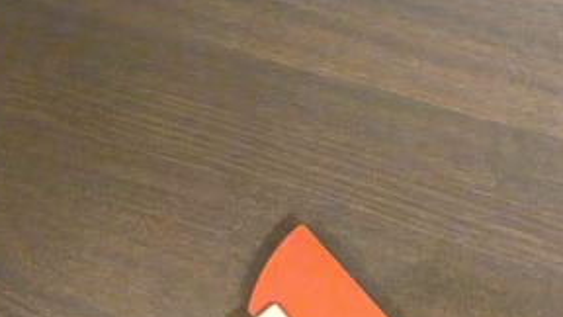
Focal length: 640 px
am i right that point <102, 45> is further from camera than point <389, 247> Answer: yes
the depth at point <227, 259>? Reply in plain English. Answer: About 46.7 cm from the camera.
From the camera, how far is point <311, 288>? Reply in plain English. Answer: I'd estimate 44.7 cm.
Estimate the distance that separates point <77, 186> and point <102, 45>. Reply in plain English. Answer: Around 12.6 cm, point to point.
